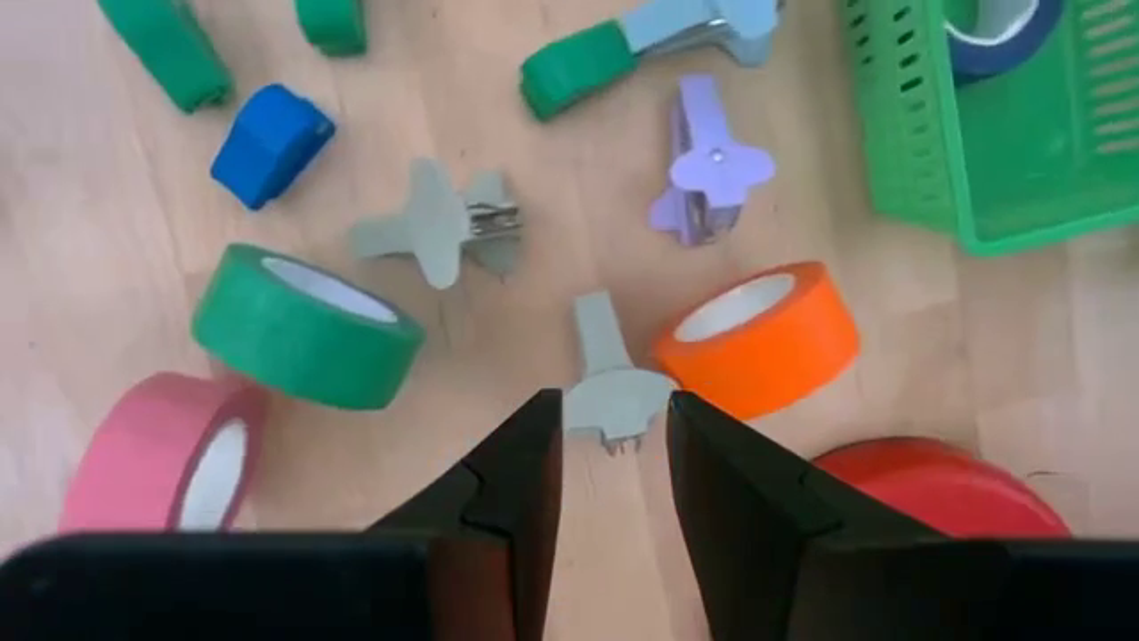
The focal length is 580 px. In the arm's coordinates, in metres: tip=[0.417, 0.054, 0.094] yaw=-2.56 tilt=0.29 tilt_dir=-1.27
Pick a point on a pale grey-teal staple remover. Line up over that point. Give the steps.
Pale grey-teal staple remover: at (611, 385)
Where the gripper would land: (581, 357)
Offset right in the image ≈ 0.009 m
Offset up in the image ≈ -0.007 m
Image right, in the arm's axes = (cos(yaw), sin(yaw)) = (cos(-2.56), sin(-2.56)) = (-0.836, -0.549)
Image up, in the arm's axes = (-sin(yaw), cos(yaw)) = (0.549, -0.836)
Move = offset right × image right + offset up × image up = 0.009 × (-0.836, -0.549) + (-0.007) × (0.549, -0.836) = (-0.011, 0.001) m
New position = tip + move = (0.417, 0.054) + (-0.011, 0.001) = (0.406, 0.055) m
Distance to move = √((-0.011)² + 0.001²) = 0.011 m
Already lined up (within 0.02 m)? 0.011 < 0.02, so yes
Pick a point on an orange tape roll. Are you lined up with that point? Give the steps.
Orange tape roll: at (759, 339)
Where the gripper would land: (581, 357)
Offset right in the image ≈ 0.048 m
Offset up in the image ≈ 0.009 m
Image right, in the arm's axes = (cos(yaw), sin(yaw)) = (cos(-2.56), sin(-2.56)) = (-0.836, -0.549)
Image up, in the arm's axes = (-sin(yaw), cos(yaw)) = (0.549, -0.836)
Move = offset right × image right + offset up × image up = 0.048 × (-0.836, -0.549) + 0.009 × (0.549, -0.836) = (-0.035, -0.034) m
New position = tip + move = (0.417, 0.054) + (-0.035, -0.034) = (0.382, 0.020) m
Distance to move = √((-0.035)² + (-0.034)²) = 0.049 m
Lined up (within 0.02 m)? 0.049 ≥ 0.02, so no
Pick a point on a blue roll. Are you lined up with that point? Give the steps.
Blue roll: at (992, 41)
Where the gripper would land: (581, 357)
Offset right in the image ≈ 0.143 m
Offset up in the image ≈ 0.107 m
Image right, in the arm's axes = (cos(yaw), sin(yaw)) = (cos(-2.56), sin(-2.56)) = (-0.836, -0.549)
Image up, in the arm's axes = (-sin(yaw), cos(yaw)) = (0.549, -0.836)
Move = offset right × image right + offset up × image up = 0.143 × (-0.836, -0.549) + 0.107 × (0.549, -0.836) = (-0.061, -0.168) m
New position = tip + move = (0.417, 0.054) + (-0.061, -0.168) = (0.356, -0.114) m
Distance to move = √((-0.061)² + (-0.168)²) = 0.179 m
Lined up (within 0.02 m)? 0.179 ≥ 0.02, so no
